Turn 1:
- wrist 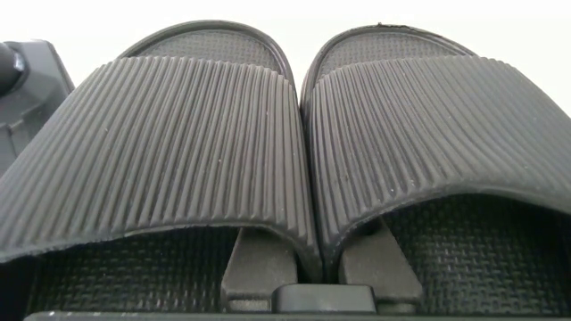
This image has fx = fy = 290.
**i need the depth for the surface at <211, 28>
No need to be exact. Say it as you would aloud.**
One hundred fifty millimetres.

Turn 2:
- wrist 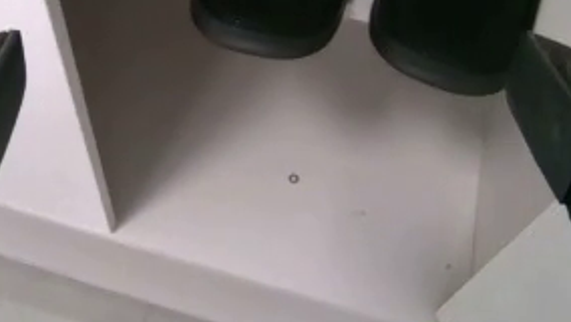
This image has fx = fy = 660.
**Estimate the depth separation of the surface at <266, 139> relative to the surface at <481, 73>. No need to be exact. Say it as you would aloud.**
Two hundred thirty-six millimetres.

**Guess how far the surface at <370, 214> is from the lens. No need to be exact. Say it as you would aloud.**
Five hundred thirty-two millimetres.

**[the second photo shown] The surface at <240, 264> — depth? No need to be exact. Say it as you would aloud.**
Five hundred fifteen millimetres.

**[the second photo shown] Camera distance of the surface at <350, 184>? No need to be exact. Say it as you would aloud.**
Five hundred forty-one millimetres.

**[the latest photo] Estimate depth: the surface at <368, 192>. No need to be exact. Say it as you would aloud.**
Five hundred thirty-nine millimetres.

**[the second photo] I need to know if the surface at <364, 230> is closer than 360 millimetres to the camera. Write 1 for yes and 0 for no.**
0

